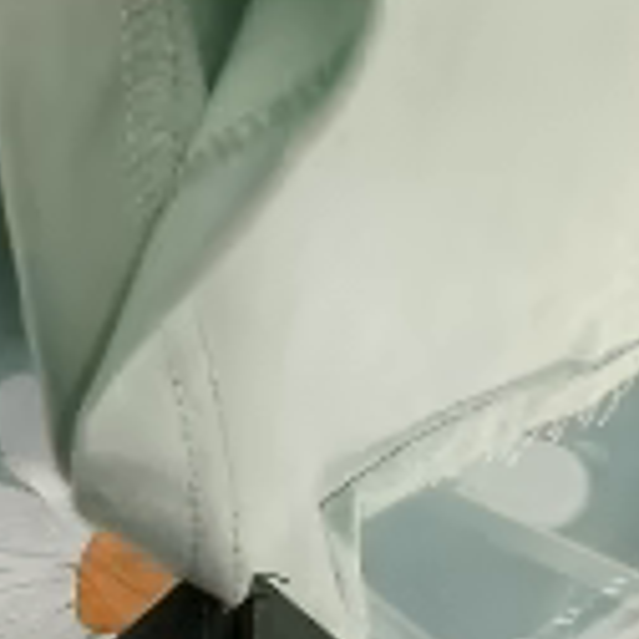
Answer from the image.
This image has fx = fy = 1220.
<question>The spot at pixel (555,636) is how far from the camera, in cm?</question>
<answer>approx. 43.4 cm</answer>
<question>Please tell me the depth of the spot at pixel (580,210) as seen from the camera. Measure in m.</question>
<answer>approx. 0.284 m</answer>
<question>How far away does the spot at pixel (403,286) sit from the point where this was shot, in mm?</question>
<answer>approx. 246 mm</answer>
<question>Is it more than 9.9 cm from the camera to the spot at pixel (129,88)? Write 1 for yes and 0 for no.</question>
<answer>1</answer>
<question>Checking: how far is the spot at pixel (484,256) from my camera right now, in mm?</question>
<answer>approx. 263 mm</answer>
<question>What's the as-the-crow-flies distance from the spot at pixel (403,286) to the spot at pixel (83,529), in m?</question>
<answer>approx. 0.083 m</answer>
